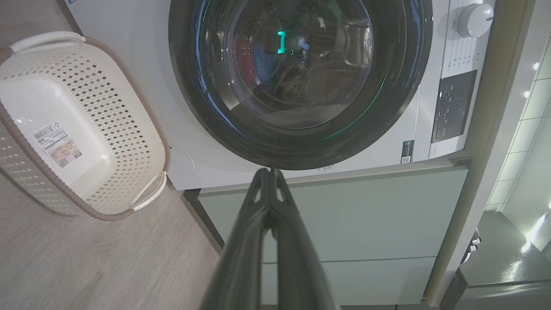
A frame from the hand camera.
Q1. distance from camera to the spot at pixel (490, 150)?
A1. Roughly 46.3 cm from the viewpoint.

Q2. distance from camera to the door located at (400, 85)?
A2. Roughly 40.5 cm from the viewpoint.

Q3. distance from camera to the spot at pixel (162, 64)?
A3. Roughly 46.8 cm from the viewpoint.

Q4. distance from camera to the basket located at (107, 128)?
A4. Roughly 48.2 cm from the viewpoint.

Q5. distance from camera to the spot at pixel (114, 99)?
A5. Roughly 45.4 cm from the viewpoint.

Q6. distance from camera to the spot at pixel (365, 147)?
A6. Roughly 47.2 cm from the viewpoint.

